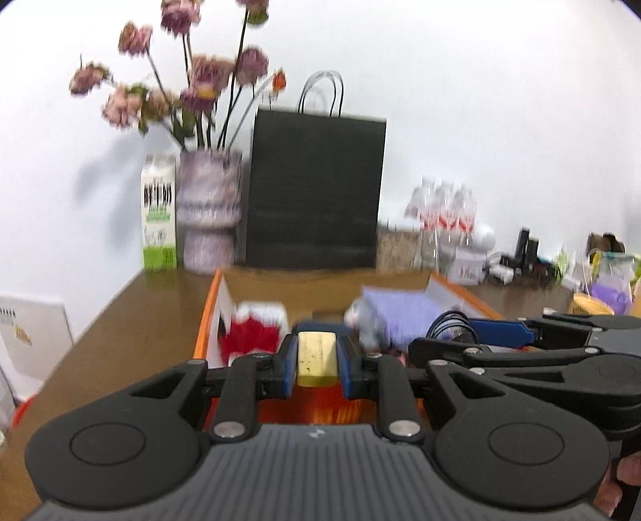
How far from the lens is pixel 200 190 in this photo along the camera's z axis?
1.652 feet

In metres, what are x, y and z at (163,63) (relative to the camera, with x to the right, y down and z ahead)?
(-0.357, -0.473, 0.500)

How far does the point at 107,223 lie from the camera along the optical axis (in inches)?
23.58

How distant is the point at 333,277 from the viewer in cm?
42.8

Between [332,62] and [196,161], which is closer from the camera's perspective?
[196,161]

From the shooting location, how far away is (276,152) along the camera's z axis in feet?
1.715

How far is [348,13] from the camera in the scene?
52.4cm

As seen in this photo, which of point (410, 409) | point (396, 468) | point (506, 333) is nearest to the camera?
point (396, 468)

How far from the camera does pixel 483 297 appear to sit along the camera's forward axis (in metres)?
0.568

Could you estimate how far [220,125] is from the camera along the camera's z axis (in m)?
0.556

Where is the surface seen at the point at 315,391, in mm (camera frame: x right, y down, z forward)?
(-2, 88, 203)

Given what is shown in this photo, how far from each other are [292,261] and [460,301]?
326 millimetres

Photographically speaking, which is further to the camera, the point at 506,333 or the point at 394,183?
the point at 394,183

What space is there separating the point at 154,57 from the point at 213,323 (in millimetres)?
651

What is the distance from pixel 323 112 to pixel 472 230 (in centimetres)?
47.4

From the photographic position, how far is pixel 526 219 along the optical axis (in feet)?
2.569

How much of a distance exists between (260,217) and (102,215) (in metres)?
0.426

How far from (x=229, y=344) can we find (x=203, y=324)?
0.032m

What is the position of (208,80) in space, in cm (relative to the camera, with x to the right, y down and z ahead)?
(-16.8, -28.8, 37.1)

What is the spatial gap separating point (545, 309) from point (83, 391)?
0.803 meters

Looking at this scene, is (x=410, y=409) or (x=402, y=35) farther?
(x=402, y=35)

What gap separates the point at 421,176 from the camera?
691mm

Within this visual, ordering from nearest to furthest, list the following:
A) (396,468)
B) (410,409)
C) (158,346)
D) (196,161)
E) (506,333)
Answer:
1. (396,468)
2. (410,409)
3. (506,333)
4. (158,346)
5. (196,161)
